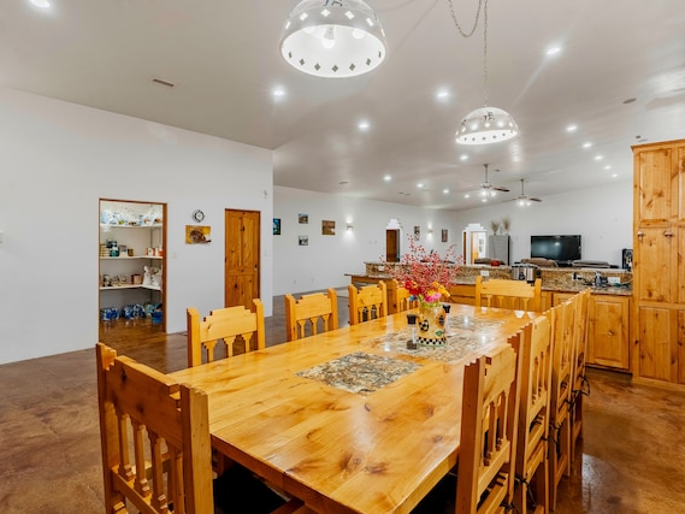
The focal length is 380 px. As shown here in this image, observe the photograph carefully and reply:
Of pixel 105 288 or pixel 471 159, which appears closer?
pixel 105 288

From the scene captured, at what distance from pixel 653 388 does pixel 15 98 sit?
23.5 feet

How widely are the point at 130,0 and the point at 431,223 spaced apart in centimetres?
1302

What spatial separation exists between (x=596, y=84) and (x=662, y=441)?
12.4ft

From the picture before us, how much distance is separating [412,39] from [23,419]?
14.4ft

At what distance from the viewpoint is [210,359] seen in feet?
5.71

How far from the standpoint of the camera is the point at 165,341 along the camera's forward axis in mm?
5106

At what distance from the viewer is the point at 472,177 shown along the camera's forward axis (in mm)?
9429

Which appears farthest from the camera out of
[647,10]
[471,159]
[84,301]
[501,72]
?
[471,159]

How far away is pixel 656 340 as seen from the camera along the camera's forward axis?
338 centimetres

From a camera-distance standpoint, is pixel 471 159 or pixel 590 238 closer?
pixel 471 159

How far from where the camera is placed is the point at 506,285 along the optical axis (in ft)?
10.9

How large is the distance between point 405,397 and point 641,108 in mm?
6258

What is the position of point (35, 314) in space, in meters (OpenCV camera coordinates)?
(-3.58, 0.68, 4.43)

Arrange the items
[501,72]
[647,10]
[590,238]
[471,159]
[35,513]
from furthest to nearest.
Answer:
[590,238]
[471,159]
[501,72]
[647,10]
[35,513]

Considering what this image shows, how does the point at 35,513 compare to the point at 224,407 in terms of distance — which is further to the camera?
the point at 35,513

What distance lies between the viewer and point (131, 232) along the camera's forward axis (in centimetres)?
659

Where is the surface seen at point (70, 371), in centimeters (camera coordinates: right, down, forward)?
(-285, 120, 398)

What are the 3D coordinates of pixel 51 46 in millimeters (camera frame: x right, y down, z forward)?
(-2574, -1862, 3355)

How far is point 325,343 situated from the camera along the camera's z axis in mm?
2056

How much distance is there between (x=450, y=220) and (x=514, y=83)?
1181cm

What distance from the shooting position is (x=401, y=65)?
3.74 m

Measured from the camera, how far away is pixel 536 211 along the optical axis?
1287 cm
